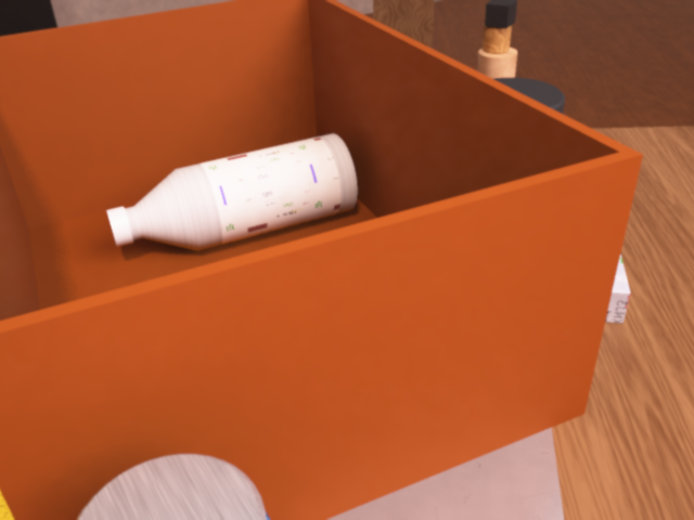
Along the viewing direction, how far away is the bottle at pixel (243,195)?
54.3 cm
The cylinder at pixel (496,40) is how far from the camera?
63.2 cm
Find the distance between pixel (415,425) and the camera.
35.1 cm
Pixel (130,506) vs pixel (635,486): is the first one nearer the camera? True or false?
true
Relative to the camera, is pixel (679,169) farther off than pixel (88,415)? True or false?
true
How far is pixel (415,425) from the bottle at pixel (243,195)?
26.3 cm
